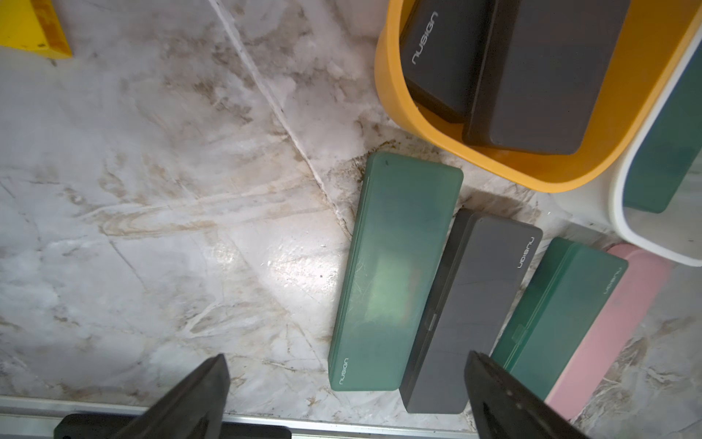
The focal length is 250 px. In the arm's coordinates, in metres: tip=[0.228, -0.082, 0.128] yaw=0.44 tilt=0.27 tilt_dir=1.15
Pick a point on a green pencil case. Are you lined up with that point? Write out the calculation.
Green pencil case: at (410, 189)
Going straight down, the gripper lands at: (318, 250)
Error right in the image ≈ 0.066 m
Error up in the image ≈ 0.049 m
Image right, in the arm's axes = (cos(yaw), sin(yaw)) = (cos(0.44), sin(0.44)) = (0.905, 0.426)
Image up, in the arm's axes = (-sin(yaw), cos(yaw)) = (-0.426, 0.905)
Move = error right × image right + error up × image up = 0.066 × (0.905, 0.426) + 0.049 × (-0.426, 0.905) = (0.039, 0.072) m
New position = tip + move = (0.228, -0.082) + (0.039, 0.072) = (0.267, -0.010) m
Distance to move = √(0.039² + 0.072²) = 0.082 m
Lined up (within 0.02 m)? 0.082 ≥ 0.02, so no
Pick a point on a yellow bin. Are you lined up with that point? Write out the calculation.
Yellow bin: at (612, 124)
Going straight down, the gripper lands at: (318, 250)
Error right in the image ≈ 0.178 m
Error up in the image ≈ 0.087 m
Image right, in the arm's axes = (cos(yaw), sin(yaw)) = (cos(0.44), sin(0.44)) = (0.905, 0.426)
Image up, in the arm's axes = (-sin(yaw), cos(yaw)) = (-0.426, 0.905)
Move = error right × image right + error up × image up = 0.178 × (0.905, 0.426) + 0.087 × (-0.426, 0.905) = (0.124, 0.155) m
New position = tip + move = (0.228, -0.082) + (0.124, 0.155) = (0.352, 0.073) m
Distance to move = √(0.124² + 0.155²) = 0.198 m
Lined up (within 0.02 m)? 0.198 ≥ 0.02, so no
